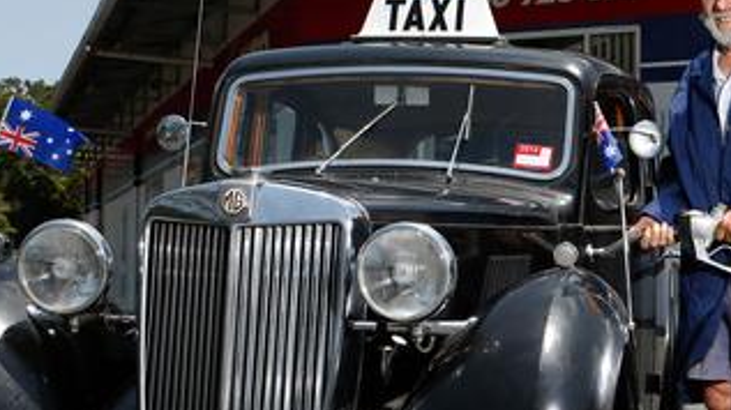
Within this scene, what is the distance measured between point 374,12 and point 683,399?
1.90m

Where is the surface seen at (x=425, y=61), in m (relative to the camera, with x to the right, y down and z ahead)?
(0.21, -0.51, 4.84)

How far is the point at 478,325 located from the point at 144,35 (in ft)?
57.6

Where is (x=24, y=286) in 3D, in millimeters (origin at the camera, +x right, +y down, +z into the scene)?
(-936, 225, 3931)

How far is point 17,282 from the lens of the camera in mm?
4088

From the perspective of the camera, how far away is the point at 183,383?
3.61m

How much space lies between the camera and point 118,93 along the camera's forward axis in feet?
96.4

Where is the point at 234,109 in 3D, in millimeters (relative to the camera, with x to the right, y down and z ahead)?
(-473, -347, 5062)

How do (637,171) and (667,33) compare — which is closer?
(637,171)

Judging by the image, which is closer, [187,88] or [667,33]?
[667,33]

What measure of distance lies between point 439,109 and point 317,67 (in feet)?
1.66

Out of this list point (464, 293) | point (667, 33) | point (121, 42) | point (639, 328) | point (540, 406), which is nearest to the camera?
point (540, 406)

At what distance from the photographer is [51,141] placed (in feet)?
29.5

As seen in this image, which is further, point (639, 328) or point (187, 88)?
point (187, 88)

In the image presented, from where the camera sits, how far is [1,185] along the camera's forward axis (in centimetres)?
7606

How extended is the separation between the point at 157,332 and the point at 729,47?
1965 millimetres

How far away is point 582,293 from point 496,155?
1.14 metres

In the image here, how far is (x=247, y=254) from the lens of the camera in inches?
141

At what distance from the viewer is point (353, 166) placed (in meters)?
4.65

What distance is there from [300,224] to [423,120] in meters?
1.24

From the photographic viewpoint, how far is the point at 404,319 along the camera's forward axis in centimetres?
352

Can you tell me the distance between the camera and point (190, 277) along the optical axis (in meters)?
3.65

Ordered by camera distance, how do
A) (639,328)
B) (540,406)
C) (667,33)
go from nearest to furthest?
(540,406), (639,328), (667,33)
